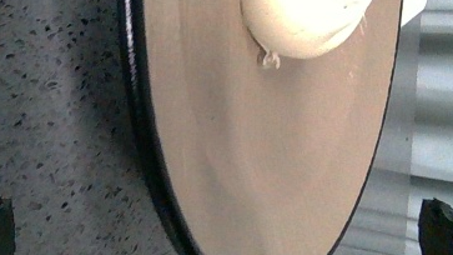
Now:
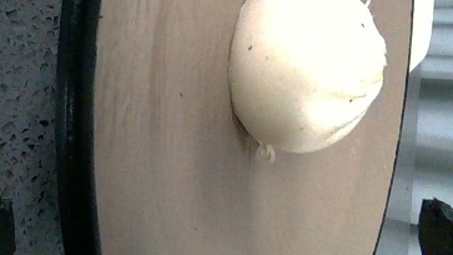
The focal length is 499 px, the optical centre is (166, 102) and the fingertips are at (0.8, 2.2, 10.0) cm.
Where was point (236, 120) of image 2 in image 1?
[245, 28]
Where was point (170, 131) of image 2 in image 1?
[190, 29]
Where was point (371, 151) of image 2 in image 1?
[367, 77]
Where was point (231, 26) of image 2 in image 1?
out of view
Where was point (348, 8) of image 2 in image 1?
out of view
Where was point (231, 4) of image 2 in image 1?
out of view
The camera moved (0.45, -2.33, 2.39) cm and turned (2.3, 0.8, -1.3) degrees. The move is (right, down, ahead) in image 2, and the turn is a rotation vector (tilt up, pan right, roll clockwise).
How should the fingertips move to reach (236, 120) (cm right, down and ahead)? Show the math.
Match in image 1: (245, 28)
Lens distortion: small
Without the rotation = (245, 28) rotated by (-2.3, -0.8, 1.3) degrees = (239, 50)
Shift in y = 50 - 120 = -70 px
Pixels from centre = 50 - 102 = -52 px
Depth = (focal length * move down - pixels from centre * move ahead) / shift = (499 * (-2.33) - (-52) * 2.39) / (-70) = (-1162.67 - (-124.28)) / (-70) = -1038.39 / (-70) = 14.8 cm
Right of the camera = (x - centre x) * depth / focal length = (236 - 166) * 14.8 / 499 = 2.1 cm
Down from the camera = (y - centre y) * depth / focal length = (120 - 102) * 14.8 / 499 = 0.5 cm
From the fingertips = (right, down, depth) - fingertips = (2.1, 0.5, 14.8) - (0.8, 2.2, 10.0) = (1.3, -1.7, 4.8) cm
Between the fingers? no
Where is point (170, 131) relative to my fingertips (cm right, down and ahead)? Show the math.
Match in image 1: (190, 29)
Lens distortion: small
Without the rotation = (190, 29) rotated by (-2.3, -0.8, 1.3) degrees = (184, 50)
Shift in y = 50 - 131 = -81 px
Pixels from centre = 50 - 102 = -52 px
Depth = (focal length * move down - pixels from centre * move ahead) / shift = (499 * (-2.33) - (-52) * 2.39) / (-81) = (-1162.67 - (-124.28)) / (-81) = -1038.39 / (-81) = 12.8 cm
Right of the camera = (x - centre x) * depth / focal length = (170 - 166) * 12.8 / 499 = 0.1 cm
Down from the camera = (y - centre y) * depth / focal length = (131 - 102) * 12.8 / 499 = 0.7 cm
From the fingertips = (right, down, depth) - fingertips = (0.1, 0.7, 12.8) - (0.8, 2.2, 10.0) = (-0.7, -1.5, 2.8) cm
Between the fingers? no
